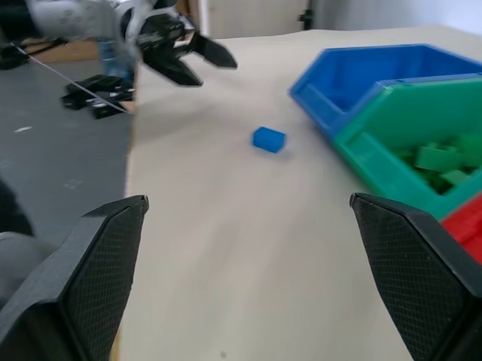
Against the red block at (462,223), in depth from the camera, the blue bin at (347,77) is farther.
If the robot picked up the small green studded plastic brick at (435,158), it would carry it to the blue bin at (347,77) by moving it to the left in the frame.
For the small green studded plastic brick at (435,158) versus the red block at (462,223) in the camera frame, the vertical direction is up.
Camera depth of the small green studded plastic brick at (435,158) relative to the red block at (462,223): farther.
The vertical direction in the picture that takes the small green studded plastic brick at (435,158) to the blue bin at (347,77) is up.
